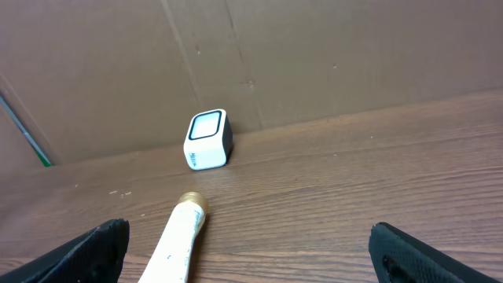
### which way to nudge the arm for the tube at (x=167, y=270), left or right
left

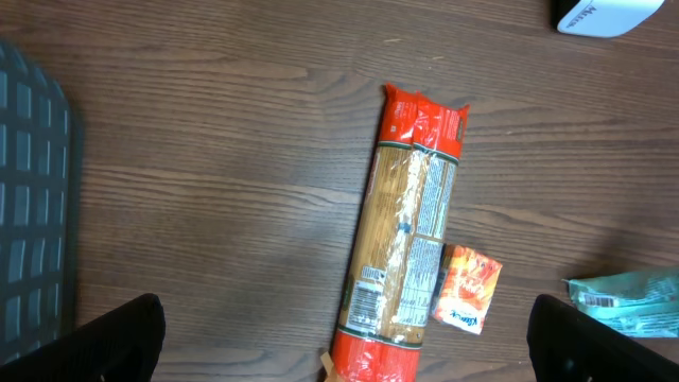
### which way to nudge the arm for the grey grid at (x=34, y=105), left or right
left

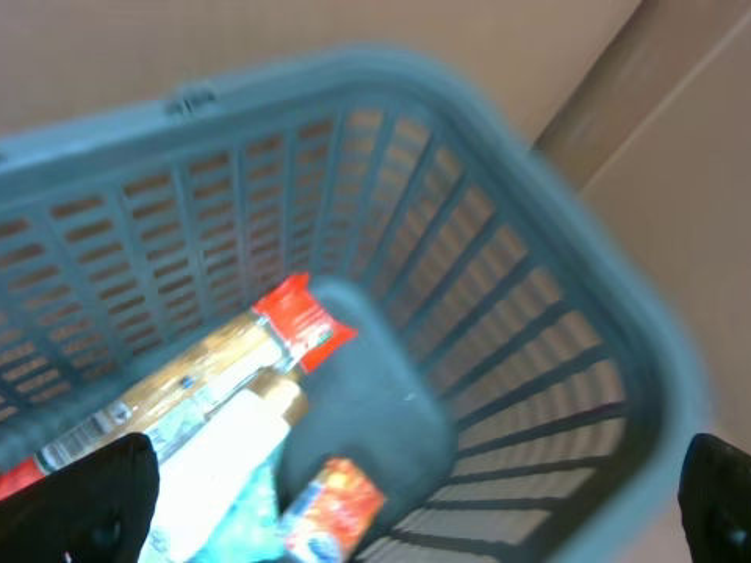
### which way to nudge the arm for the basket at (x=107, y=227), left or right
left

